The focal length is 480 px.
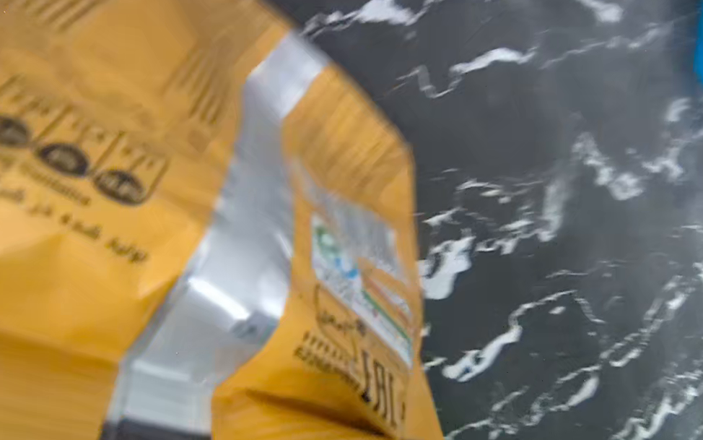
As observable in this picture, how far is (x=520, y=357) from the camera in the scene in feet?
0.885

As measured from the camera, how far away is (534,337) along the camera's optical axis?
0.897ft

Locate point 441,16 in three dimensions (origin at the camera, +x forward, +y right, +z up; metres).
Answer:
(0.243, 0.047, 0.099)

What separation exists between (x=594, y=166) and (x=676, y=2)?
0.450 ft

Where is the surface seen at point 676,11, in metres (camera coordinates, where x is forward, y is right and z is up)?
(0.310, 0.229, 0.137)

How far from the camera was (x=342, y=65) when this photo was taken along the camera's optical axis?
0.738 feet

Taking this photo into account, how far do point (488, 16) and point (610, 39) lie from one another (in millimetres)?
97

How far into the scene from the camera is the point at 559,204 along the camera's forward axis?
27.7cm

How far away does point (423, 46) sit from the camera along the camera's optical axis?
0.240 m

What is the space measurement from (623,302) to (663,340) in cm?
4.9

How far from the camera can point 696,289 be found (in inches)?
12.90

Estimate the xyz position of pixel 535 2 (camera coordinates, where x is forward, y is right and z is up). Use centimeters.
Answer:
(26.5, 10.7, 11.8)

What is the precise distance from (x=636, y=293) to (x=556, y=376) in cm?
8.2

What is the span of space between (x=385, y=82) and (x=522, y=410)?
0.615 feet

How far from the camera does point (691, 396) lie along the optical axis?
0.328 meters

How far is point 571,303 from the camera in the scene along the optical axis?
11.14 inches

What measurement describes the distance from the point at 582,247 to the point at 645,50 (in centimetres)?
13.5

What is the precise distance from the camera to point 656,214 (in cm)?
30.8
